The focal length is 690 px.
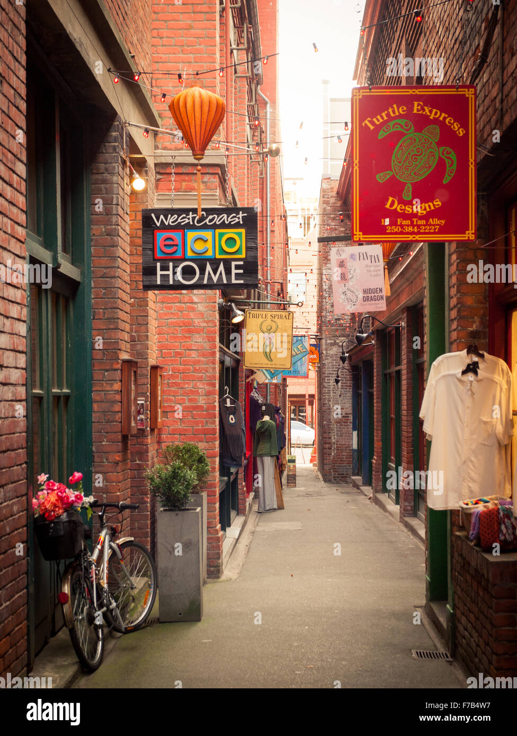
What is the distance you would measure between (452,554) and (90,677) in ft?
9.66

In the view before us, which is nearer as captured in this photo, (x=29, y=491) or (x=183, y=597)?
(x=29, y=491)

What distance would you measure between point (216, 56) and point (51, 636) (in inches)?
263

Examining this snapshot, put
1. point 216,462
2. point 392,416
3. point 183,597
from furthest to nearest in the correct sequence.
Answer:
1. point 392,416
2. point 216,462
3. point 183,597

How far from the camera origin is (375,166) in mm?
5125

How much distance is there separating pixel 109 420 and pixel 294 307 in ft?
106

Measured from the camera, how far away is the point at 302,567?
29.1 feet

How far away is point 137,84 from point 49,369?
3354mm

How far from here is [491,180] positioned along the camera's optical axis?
16.9 ft

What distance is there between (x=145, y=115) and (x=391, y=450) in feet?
29.1

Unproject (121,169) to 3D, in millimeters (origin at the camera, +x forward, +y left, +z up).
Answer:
(6484, 1280, 1859)

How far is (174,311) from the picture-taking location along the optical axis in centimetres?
833

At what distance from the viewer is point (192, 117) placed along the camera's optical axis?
6.00 m

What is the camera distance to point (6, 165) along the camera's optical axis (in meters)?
3.77

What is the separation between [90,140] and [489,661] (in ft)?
17.5

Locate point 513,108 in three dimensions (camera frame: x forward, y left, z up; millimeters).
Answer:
(4156, -1528, 1554)

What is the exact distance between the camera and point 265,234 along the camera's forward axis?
1947 cm

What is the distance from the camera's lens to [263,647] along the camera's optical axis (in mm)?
5625

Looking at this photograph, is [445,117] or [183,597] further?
[183,597]

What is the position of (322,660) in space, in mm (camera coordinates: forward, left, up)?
(5324, -490, -2242)

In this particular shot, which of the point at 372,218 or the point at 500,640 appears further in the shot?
the point at 372,218

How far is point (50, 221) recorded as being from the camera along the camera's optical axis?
530 centimetres
